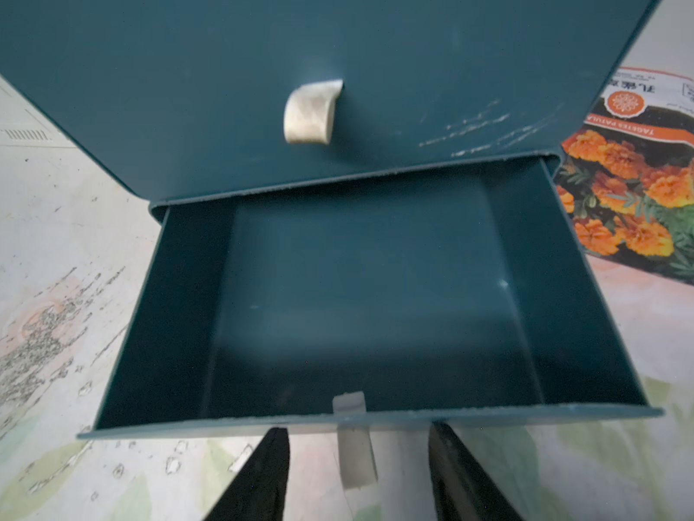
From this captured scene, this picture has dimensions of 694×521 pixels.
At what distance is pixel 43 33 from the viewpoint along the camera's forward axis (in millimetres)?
81

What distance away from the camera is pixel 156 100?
9.8 centimetres

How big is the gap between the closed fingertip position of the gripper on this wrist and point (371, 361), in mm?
62

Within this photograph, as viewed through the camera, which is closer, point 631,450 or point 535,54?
point 535,54

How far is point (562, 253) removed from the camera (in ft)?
0.407

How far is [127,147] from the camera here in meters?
0.112

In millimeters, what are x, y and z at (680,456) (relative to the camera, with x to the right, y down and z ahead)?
(148, 81, 125)

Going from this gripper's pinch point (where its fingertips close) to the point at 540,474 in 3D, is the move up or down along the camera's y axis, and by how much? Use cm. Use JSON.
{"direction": "down", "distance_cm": 3.7}

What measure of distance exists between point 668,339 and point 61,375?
0.356 m

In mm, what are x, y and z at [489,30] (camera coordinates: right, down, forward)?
(41, -61, 85)

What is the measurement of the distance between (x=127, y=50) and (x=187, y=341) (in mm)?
118

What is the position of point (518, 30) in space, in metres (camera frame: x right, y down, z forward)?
(0.049, -0.061, 0.084)

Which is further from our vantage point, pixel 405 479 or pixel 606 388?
pixel 405 479

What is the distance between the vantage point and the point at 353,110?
0.103m

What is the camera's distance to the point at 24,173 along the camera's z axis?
30.6 centimetres

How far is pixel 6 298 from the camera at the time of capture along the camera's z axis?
23.0cm

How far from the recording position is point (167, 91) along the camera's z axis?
0.095m

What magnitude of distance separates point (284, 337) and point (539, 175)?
0.148 metres

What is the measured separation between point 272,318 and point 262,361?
0.023 meters

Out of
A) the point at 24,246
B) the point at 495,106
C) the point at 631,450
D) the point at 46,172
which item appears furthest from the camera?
the point at 46,172

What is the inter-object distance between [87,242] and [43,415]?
0.409ft

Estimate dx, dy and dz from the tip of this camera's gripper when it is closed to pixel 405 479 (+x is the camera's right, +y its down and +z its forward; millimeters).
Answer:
(26, 44, 42)

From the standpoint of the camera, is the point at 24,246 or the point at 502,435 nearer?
the point at 502,435

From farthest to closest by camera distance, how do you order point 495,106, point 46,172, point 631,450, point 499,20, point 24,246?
point 46,172 → point 24,246 → point 631,450 → point 495,106 → point 499,20

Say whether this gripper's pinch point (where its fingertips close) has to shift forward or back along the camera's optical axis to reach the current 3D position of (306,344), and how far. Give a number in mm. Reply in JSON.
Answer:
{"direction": "forward", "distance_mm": 69}

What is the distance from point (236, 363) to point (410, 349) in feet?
0.322

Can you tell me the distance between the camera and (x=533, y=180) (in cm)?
13.7
